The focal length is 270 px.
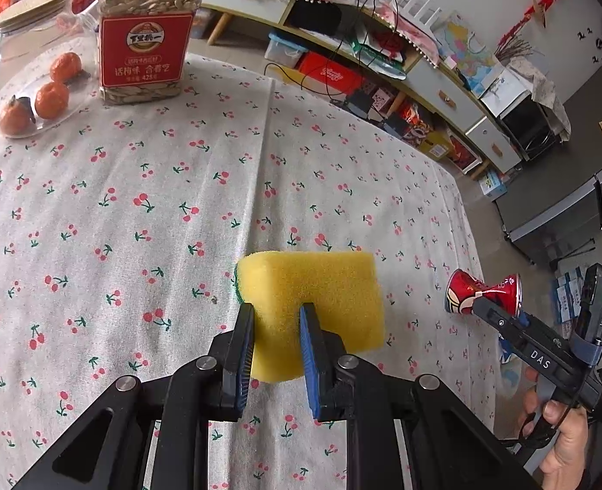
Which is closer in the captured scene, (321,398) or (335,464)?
(321,398)

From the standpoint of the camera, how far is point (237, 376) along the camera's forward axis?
0.068m

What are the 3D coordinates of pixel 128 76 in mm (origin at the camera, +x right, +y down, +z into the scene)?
(-152, -154, 168)

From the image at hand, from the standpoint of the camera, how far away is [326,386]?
2.70 inches

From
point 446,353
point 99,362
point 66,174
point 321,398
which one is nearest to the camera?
point 321,398

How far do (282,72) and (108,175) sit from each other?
1013mm

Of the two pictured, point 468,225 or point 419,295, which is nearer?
point 419,295

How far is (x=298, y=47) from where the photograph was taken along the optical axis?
881mm

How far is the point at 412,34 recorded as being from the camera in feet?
2.478

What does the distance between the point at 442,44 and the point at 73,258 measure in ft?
5.045

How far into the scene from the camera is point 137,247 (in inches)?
6.13

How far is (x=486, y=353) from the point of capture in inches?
12.15

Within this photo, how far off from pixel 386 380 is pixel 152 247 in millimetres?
161

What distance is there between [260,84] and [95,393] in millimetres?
348

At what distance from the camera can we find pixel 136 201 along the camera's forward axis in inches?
6.58

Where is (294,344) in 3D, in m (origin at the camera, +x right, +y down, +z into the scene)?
(-0.002, 0.043, 0.110)

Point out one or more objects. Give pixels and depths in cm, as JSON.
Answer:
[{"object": "yellow sponge", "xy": [317, 293], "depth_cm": 12.4}]

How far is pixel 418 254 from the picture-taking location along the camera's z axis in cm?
29.7
